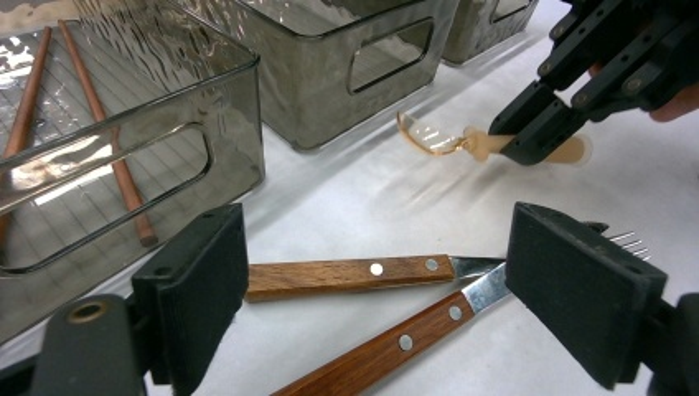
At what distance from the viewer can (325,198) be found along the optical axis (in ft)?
0.681

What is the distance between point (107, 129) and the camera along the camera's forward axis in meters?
0.120

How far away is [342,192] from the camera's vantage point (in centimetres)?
21.2

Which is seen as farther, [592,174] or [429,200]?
[592,174]

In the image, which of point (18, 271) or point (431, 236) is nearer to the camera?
point (18, 271)

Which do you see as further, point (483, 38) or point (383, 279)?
point (483, 38)

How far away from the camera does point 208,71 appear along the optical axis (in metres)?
0.193

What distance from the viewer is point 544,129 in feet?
0.635

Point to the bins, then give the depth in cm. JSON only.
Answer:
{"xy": [347, 75], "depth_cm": 20.8}

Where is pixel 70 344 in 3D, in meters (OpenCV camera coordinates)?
(-0.042, 0.022, 0.054)

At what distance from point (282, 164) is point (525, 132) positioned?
14.2cm

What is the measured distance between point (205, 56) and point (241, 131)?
0.053 meters

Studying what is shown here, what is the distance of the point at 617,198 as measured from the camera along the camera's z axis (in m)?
0.233

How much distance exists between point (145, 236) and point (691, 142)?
39.4 cm

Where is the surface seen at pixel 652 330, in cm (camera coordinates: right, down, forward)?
(5.1, 2.2, 6.0)

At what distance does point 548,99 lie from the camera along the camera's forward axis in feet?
0.680

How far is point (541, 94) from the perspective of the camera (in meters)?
0.206

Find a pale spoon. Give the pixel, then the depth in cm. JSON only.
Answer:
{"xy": [462, 144], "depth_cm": 21.8}

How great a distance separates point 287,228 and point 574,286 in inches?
5.61

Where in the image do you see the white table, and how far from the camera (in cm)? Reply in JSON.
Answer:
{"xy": [363, 198], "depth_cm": 21.0}

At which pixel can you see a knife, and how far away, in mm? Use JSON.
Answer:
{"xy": [351, 274], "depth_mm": 165}
